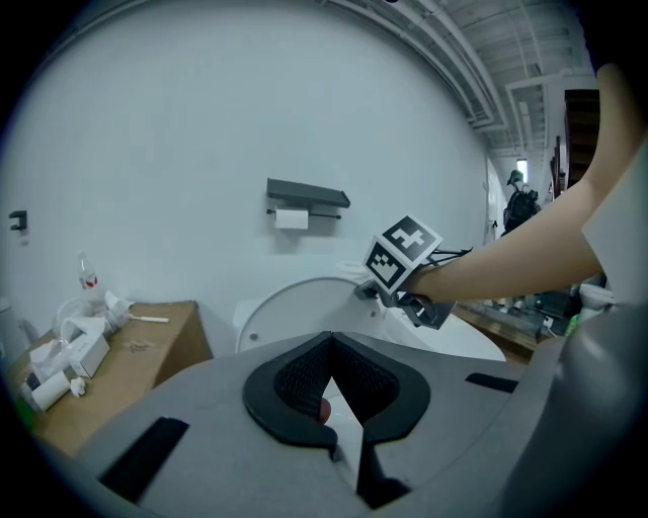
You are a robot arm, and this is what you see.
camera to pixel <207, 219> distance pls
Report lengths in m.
approx. 0.417 m
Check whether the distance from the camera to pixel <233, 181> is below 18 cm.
no
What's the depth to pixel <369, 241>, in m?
approx. 0.712 m
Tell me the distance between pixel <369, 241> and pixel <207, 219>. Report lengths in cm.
approx. 66.2 cm
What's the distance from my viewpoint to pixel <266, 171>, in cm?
approx. 46.3 cm
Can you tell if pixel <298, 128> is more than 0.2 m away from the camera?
yes
